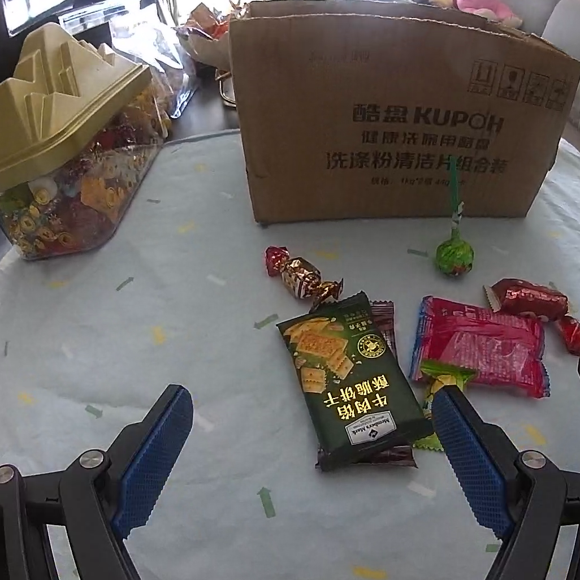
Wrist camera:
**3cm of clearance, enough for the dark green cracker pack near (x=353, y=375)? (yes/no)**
no

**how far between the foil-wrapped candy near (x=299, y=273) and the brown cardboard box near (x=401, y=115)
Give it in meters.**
0.114m

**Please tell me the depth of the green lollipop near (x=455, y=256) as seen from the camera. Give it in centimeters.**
20.6cm

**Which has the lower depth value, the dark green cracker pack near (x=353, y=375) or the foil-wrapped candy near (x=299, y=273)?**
the dark green cracker pack

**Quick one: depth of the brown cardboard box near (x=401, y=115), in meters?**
0.184m

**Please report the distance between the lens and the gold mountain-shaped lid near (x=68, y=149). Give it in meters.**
0.181m

